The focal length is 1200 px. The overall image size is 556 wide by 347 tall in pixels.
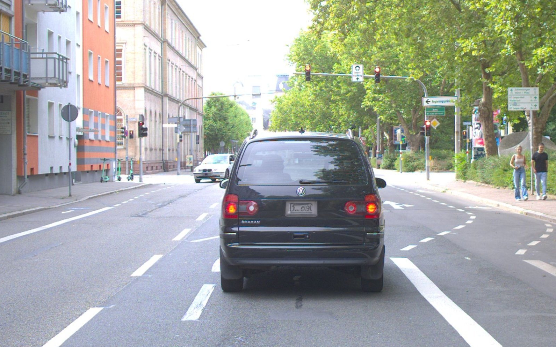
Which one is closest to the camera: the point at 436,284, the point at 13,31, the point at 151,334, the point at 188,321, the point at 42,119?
the point at 151,334

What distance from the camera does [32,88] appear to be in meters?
40.3

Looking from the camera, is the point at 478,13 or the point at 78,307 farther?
the point at 478,13

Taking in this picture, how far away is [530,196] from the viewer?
36.0 metres

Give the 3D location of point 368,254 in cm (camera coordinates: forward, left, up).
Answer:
(1189, -90, -80)

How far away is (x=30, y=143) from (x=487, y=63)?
20084 millimetres

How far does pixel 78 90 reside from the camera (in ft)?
163

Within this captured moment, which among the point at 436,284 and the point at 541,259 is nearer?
the point at 436,284

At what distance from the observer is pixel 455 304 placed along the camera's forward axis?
39.3 feet

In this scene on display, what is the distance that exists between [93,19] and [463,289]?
42.7m

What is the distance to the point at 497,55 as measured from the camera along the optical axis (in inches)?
1927

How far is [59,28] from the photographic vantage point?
150ft

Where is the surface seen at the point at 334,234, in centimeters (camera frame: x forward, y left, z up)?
(1191, -56, -61)

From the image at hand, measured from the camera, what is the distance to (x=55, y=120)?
44.8m

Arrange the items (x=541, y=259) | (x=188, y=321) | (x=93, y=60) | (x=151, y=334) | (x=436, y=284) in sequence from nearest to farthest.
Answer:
(x=151, y=334), (x=188, y=321), (x=436, y=284), (x=541, y=259), (x=93, y=60)

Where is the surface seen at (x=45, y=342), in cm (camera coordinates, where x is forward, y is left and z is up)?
(954, 185, -134)

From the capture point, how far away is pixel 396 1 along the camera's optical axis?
192 ft

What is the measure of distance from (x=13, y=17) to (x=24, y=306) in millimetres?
28968

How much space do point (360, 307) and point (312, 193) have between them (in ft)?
4.02

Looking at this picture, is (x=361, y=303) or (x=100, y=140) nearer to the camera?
(x=361, y=303)

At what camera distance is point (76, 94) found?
49.3 m

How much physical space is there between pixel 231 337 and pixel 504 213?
20.6 meters

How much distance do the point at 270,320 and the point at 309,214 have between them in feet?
4.96
